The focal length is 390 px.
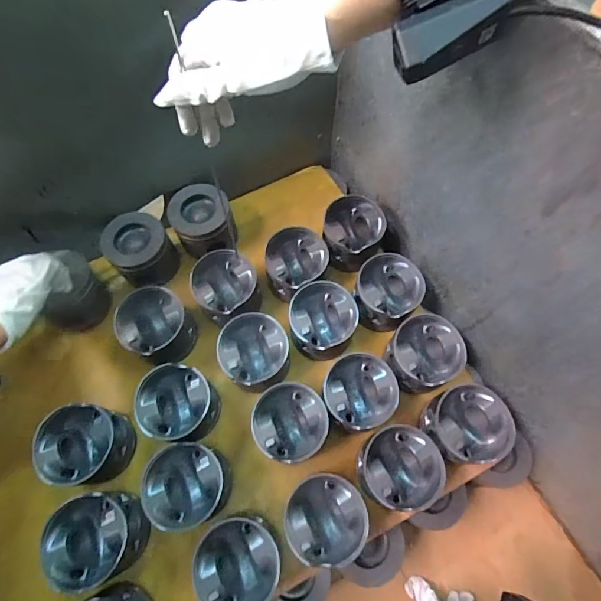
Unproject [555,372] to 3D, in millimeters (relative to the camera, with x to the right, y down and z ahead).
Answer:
(273, 77, 418)

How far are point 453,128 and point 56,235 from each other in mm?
534

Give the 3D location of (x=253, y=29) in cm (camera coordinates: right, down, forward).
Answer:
(-3.4, -19.7, 28.3)

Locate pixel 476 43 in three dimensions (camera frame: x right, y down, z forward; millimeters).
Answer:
(115, -168, 256)

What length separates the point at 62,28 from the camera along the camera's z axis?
389 mm

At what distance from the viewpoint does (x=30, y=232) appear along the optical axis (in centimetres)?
53.5

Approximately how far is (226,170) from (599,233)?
0.517 meters

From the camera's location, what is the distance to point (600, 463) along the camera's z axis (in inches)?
16.46

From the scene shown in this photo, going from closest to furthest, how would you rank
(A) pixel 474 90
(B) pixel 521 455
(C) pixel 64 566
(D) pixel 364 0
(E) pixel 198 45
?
(D) pixel 364 0 < (E) pixel 198 45 < (A) pixel 474 90 < (C) pixel 64 566 < (B) pixel 521 455

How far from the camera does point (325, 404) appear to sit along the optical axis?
46.9cm

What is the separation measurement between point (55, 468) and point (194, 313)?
9.74 inches

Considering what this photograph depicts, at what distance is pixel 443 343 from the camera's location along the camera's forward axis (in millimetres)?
497

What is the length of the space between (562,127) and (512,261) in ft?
0.467

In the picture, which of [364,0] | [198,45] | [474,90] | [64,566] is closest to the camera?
[364,0]

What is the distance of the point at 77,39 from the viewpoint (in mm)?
405

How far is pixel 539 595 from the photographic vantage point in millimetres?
517

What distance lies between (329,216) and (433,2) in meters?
0.351

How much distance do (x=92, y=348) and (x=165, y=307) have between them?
0.140 m

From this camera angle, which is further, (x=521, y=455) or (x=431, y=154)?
(x=521, y=455)

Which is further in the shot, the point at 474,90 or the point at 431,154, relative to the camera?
the point at 431,154

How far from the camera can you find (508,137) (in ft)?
1.138

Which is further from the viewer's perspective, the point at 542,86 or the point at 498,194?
the point at 498,194

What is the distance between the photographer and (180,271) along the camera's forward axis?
1.993 ft
